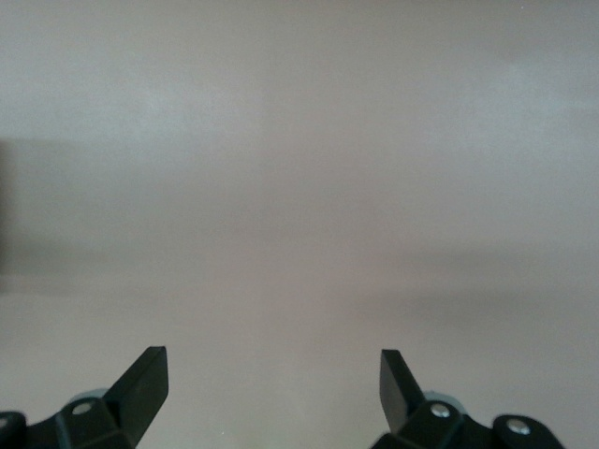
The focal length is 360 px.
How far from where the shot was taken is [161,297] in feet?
1.932

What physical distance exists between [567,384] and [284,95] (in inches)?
25.54

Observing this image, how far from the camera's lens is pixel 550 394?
0.593 metres

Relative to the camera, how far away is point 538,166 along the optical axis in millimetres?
535

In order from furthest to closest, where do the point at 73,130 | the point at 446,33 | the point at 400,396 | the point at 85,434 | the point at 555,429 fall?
the point at 555,429 → the point at 73,130 → the point at 446,33 → the point at 400,396 → the point at 85,434

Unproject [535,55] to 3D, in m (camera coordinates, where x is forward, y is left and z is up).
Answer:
(0.510, -0.333, 0.243)

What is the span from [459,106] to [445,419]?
518mm

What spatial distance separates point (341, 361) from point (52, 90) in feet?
2.025

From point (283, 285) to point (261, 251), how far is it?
65 millimetres

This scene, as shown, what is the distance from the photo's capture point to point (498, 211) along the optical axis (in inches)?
21.56

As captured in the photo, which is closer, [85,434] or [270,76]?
[85,434]

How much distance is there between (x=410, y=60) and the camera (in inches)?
20.36

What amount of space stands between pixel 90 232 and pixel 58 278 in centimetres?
9.9

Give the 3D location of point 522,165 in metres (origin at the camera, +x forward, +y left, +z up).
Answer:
(0.535, -0.329, 0.091)

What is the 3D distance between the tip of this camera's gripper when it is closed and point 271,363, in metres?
0.470

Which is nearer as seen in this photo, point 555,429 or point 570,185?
point 570,185

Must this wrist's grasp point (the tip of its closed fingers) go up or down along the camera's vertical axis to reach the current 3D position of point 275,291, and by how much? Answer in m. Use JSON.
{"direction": "down", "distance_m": 0.045}

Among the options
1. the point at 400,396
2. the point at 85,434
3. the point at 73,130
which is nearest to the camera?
the point at 85,434

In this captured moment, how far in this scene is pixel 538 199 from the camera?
1.781 ft

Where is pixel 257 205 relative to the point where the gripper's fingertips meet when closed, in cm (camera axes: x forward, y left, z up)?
(39.5, 5.7, 9.2)

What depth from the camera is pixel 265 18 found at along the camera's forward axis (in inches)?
20.26

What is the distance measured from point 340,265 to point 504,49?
393 mm

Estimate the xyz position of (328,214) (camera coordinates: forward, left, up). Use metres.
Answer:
(0.557, -0.042, 0.017)

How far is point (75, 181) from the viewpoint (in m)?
0.562

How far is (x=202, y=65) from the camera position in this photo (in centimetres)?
52.8

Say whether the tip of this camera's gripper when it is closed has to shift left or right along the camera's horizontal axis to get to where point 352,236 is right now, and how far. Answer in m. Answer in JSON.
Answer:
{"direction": "right", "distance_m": 0.089}

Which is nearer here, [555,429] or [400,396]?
[400,396]
